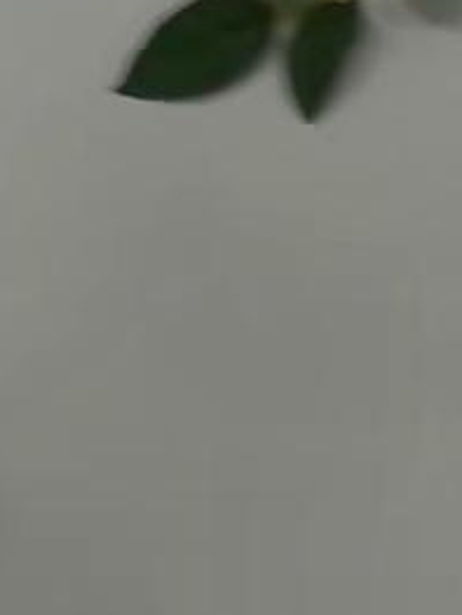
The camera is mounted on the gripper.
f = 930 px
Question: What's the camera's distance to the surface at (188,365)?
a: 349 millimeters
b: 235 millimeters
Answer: a

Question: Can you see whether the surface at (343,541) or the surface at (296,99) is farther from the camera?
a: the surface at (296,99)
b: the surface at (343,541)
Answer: a

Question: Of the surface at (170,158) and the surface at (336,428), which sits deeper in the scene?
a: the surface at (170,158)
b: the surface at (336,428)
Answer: a

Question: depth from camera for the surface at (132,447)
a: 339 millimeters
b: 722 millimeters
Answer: a

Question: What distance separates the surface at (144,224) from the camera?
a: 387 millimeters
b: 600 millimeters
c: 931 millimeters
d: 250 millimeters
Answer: a

